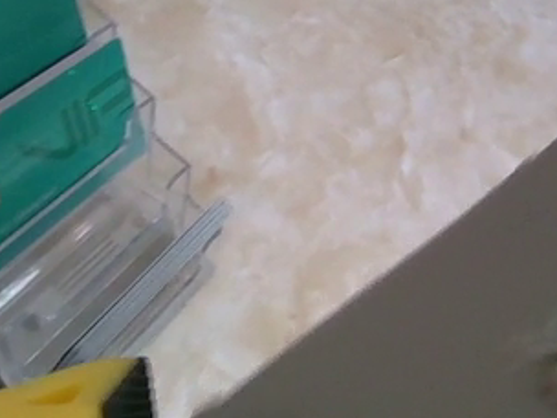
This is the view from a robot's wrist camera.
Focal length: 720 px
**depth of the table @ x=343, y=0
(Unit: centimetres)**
Approximately 47.6 cm.

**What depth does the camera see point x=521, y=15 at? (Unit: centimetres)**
Approximately 53.2 cm.

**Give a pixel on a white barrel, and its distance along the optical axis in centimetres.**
No white barrel in view.

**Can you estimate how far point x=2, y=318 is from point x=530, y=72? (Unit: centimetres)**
Approximately 37.6 cm.

